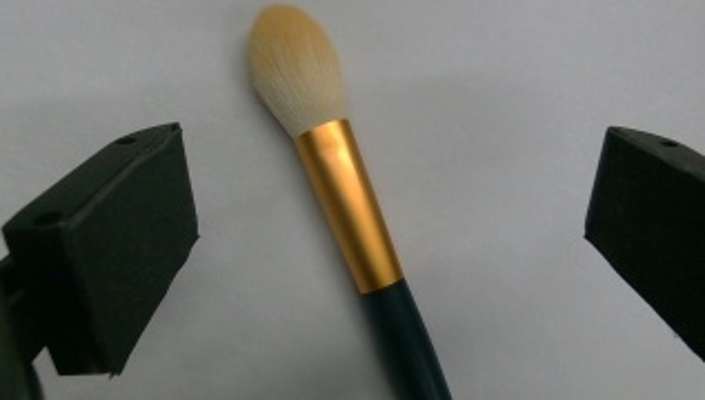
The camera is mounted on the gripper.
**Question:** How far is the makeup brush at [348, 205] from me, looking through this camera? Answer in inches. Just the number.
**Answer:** 5.0

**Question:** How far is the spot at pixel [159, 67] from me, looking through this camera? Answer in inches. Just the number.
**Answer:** 5.1

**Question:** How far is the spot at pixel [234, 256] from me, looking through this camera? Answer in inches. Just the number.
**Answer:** 5.0

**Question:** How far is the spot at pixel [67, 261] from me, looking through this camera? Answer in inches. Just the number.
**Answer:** 2.5

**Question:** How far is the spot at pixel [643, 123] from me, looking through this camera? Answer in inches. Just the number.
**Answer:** 7.1

